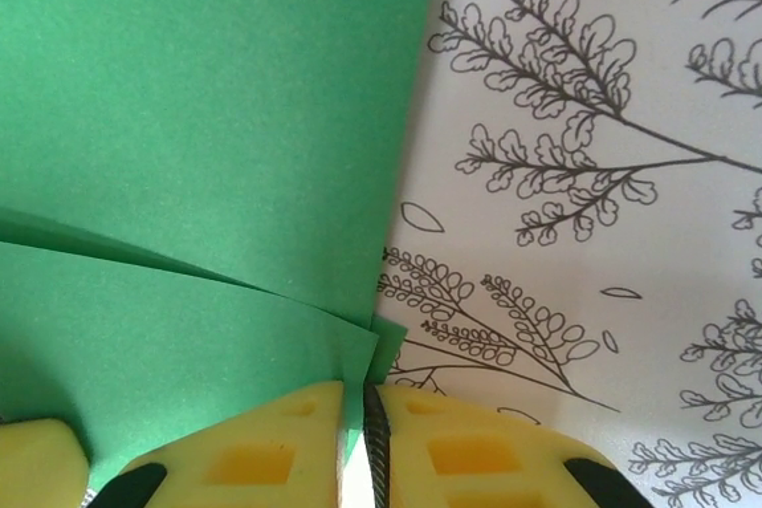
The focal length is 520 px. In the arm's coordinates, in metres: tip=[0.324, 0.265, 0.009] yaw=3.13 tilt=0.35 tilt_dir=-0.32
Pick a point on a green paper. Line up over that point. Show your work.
Green paper: at (145, 357)
Spot straight below the gripper: (363, 402)
Offset right in the image: about -0.037 m
Offset up in the image: about 0.009 m
Image right, in the arm's axes = (cos(yaw), sin(yaw)) = (cos(3.13), sin(3.13)) = (-1.000, 0.012)
Image up, in the arm's axes = (-sin(yaw), cos(yaw)) = (-0.012, -1.000)
Move = offset right * image right + offset up * image up = -0.037 * (-1.000, 0.012) + 0.009 * (-0.012, -1.000) = (0.037, -0.009) m
Target = tip + move = (0.324, 0.265) + (0.037, -0.009) = (0.361, 0.256) m
Length of the move = sqrt(0.037^2 + (-0.009)^2) = 0.038 m
Lined up before the move (within 0.02 m)? 0.038 >= 0.02, so no
